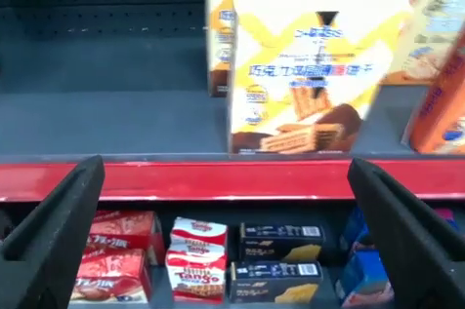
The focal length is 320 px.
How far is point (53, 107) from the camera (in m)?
0.39
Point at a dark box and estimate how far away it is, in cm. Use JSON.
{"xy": [280, 267], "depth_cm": 57.5}
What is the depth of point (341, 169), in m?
0.31
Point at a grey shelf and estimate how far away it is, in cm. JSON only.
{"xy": [90, 122], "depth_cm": 36.5}
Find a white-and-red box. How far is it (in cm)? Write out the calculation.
Pixel: (195, 258)
Edge pixels: (167, 269), (225, 273)
Apparent size = √((225 − 167)² + (273 − 269)²) = 58 px
Actual size ≈ 10.0 cm
Depth = focal length × actual size / apparent size = 320 × 10.0 / 58 = 55.2 cm
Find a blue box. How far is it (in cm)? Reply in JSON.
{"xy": [368, 274], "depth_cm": 53.8}
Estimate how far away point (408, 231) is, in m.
0.09
